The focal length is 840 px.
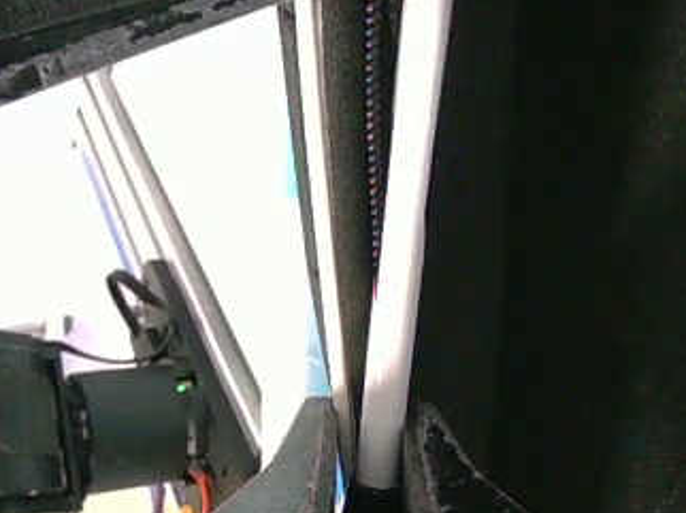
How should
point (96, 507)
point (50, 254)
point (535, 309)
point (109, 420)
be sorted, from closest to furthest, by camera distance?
1. point (535, 309)
2. point (109, 420)
3. point (96, 507)
4. point (50, 254)

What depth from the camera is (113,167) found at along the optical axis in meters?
0.58

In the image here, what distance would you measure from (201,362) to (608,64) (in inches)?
12.21

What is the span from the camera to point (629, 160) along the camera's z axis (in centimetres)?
18.3

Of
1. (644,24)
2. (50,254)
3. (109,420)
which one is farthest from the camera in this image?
(50,254)

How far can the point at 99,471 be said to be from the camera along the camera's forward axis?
402 millimetres

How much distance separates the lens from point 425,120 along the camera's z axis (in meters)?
0.13

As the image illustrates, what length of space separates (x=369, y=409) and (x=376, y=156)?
41 mm

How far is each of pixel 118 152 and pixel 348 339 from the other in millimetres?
471

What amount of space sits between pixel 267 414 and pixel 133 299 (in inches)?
6.74

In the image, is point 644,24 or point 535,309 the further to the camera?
point 535,309

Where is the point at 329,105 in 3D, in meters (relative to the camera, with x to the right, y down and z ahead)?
(-0.002, -0.024, 0.135)

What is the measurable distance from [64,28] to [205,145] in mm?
341

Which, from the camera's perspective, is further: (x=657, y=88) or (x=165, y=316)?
(x=165, y=316)

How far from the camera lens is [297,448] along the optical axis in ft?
0.37

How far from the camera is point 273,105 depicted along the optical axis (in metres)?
0.37

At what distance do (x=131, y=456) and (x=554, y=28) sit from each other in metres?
0.31

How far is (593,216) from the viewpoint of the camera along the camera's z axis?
0.624ft

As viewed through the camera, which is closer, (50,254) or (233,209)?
(233,209)

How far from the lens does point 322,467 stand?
0.346 ft

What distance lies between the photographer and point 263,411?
0.39 meters

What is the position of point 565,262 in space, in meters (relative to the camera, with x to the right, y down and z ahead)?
(0.053, 0.002, 0.195)

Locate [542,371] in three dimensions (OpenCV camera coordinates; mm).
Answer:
(49, 29, 203)
